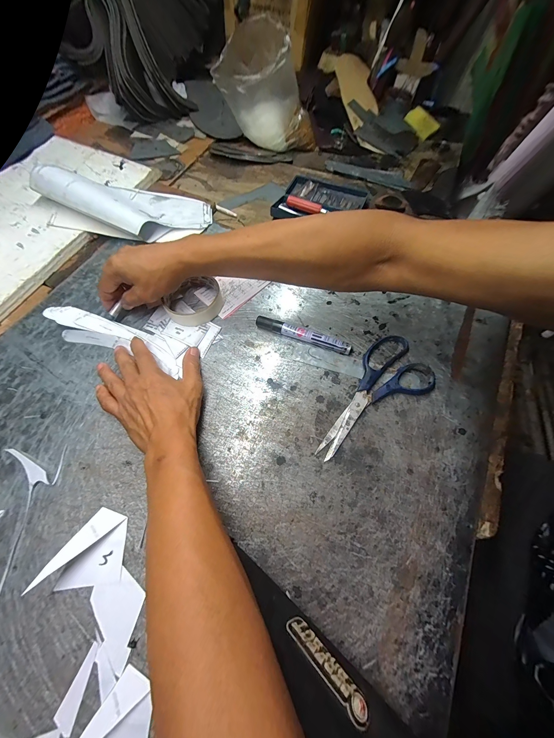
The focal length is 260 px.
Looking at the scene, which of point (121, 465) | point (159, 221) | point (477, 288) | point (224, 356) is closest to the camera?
point (477, 288)

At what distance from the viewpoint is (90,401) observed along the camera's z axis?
0.324m

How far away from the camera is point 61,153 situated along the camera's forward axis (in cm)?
52.4

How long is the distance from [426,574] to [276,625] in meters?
0.144

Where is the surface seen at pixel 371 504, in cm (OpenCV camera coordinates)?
(9.7, 14.0, 26.7)

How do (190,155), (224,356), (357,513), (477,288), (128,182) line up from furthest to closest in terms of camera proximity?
(190,155) → (128,182) → (224,356) → (357,513) → (477,288)

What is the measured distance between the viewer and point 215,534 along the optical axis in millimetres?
193

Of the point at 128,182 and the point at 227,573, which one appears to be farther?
the point at 128,182

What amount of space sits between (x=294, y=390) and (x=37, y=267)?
448 millimetres

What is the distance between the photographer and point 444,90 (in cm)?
72.7

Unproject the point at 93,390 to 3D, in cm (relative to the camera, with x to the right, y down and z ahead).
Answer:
(-23.5, 2.8, 33.2)

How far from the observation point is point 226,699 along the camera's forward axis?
0.124 metres

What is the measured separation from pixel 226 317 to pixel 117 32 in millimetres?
713

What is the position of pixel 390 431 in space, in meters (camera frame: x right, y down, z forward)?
(0.130, 0.072, 0.298)

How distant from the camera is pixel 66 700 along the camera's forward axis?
0.210 m

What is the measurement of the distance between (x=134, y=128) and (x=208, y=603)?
0.947 m

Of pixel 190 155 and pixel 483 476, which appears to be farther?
pixel 190 155

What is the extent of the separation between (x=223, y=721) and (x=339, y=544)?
16.0 centimetres

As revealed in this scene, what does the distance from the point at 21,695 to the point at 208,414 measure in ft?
0.874

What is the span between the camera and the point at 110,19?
0.540 m

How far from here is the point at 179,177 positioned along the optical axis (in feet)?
1.891

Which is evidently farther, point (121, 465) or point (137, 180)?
point (137, 180)

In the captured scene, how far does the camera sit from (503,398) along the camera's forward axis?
1.011 ft
